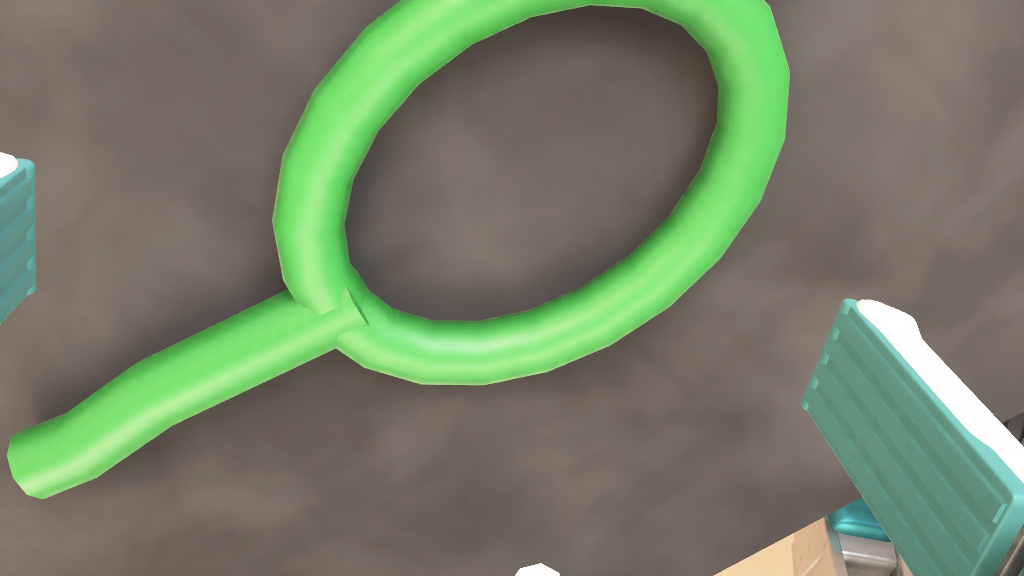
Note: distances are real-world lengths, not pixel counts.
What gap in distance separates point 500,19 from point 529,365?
3.21 inches

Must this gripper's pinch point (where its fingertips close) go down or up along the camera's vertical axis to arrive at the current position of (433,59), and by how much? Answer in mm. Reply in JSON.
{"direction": "up", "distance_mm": 47}

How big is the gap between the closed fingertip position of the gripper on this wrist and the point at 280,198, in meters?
0.055

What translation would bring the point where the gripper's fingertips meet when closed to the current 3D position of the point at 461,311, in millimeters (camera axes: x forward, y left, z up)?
(65, 2, -5)

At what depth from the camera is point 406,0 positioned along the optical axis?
191mm

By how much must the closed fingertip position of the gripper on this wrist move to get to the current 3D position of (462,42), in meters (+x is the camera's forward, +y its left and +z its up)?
(0.020, -0.001, 0.051)

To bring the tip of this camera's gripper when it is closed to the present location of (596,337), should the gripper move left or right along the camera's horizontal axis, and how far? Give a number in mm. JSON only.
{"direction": "right", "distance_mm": 31}

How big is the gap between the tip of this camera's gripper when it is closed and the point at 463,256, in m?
0.058

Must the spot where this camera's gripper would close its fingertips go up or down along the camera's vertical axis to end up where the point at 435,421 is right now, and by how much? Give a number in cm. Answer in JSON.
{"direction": "down", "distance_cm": 3.5}

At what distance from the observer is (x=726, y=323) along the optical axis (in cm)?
24.6

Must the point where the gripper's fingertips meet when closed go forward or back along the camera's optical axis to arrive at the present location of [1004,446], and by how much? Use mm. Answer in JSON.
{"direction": "back", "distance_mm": 35}

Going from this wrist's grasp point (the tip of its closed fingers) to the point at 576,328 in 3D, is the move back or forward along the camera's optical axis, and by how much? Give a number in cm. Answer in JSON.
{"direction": "forward", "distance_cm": 5.1}

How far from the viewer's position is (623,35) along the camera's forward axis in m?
0.209

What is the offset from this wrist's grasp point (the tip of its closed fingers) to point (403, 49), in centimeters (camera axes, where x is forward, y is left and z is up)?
(1.7, 1.1, 4.9)

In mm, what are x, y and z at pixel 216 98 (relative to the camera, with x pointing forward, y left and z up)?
(207, 65, 42)

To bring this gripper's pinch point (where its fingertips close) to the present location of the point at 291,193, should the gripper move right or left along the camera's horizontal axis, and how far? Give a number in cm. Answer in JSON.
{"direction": "left", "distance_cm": 3.7}

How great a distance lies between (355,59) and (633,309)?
0.280ft

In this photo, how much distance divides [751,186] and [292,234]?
0.102 m

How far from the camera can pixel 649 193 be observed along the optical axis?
0.227m

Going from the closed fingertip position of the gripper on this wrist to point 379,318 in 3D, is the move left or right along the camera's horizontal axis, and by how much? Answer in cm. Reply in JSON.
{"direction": "left", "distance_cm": 2.0}
